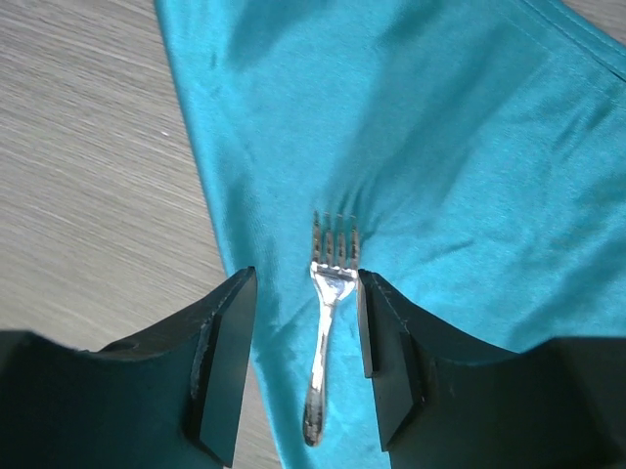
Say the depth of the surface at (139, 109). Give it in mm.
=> Around 219 millimeters
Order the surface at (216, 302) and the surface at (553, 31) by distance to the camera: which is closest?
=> The surface at (216, 302)
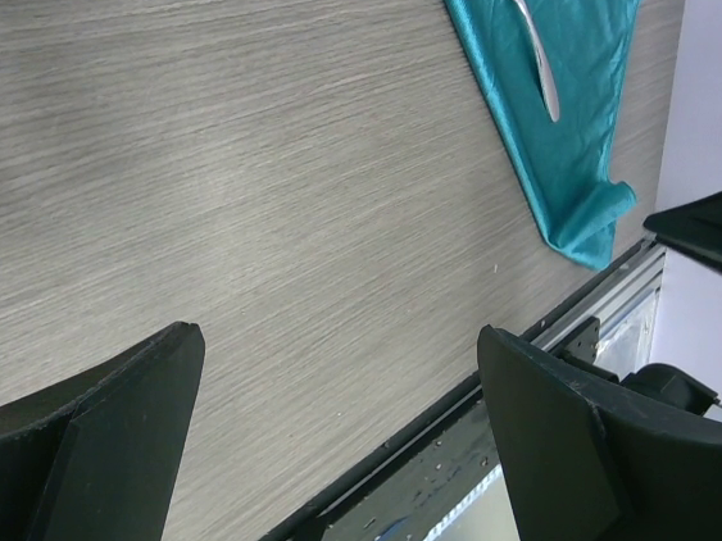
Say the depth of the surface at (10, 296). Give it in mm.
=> Around 209 millimeters
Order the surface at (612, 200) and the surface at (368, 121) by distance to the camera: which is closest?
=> The surface at (368, 121)
